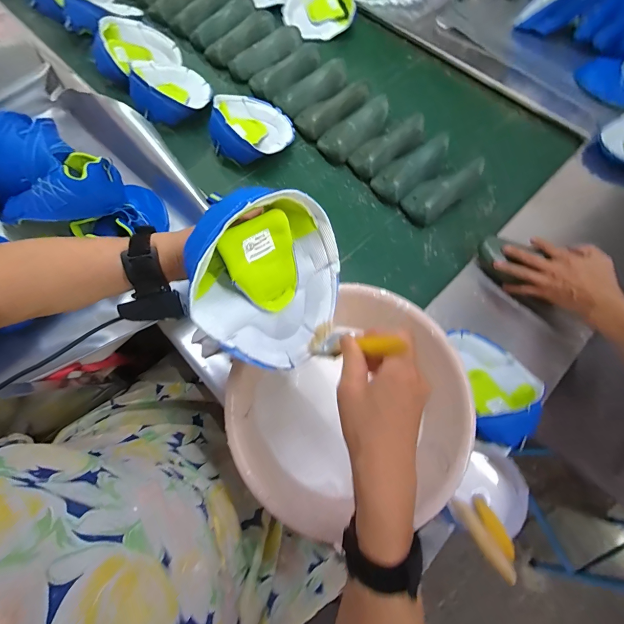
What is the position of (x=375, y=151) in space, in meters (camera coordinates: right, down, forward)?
(0.142, -0.362, 0.714)

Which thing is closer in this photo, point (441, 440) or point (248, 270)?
point (248, 270)

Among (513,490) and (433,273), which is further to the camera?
(433,273)

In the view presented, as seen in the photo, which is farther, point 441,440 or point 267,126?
point 267,126

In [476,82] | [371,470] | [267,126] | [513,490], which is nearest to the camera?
[371,470]

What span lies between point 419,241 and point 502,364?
300mm

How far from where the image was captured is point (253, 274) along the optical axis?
327 mm

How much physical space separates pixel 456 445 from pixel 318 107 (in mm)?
798

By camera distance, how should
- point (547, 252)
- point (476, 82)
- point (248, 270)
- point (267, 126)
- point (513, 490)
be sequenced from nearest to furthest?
point (248, 270), point (513, 490), point (547, 252), point (267, 126), point (476, 82)

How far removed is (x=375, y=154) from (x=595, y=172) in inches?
21.95

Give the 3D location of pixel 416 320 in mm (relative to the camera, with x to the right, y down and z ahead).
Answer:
(147, 13, 449)

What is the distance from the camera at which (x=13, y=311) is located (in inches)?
12.53

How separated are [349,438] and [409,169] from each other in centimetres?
64.7

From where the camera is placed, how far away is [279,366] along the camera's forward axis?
1.151 feet

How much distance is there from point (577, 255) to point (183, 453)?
2.305ft

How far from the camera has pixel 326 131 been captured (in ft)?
2.569

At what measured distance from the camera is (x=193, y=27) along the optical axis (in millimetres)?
904

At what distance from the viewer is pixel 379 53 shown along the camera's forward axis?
949 millimetres

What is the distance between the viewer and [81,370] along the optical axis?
475mm

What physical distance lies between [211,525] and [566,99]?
4.000ft

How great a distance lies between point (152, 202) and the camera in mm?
632

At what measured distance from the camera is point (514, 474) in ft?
1.356

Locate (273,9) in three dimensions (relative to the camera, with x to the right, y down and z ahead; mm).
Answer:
(-118, -922, 967)
